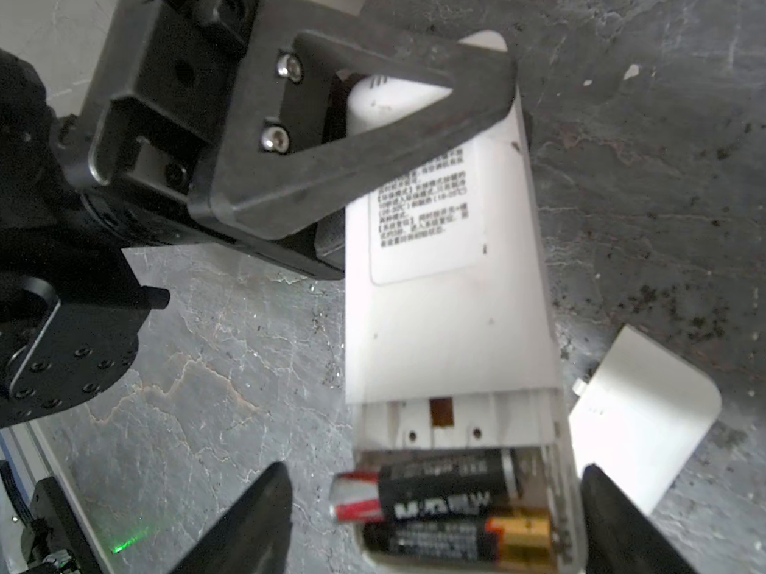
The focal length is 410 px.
| the battery at pixel 457,484 lateral position vs fingertips (inches) | right: 0.2 |
| the battery at pixel 457,484 observed depth (inches) | 3.3 |
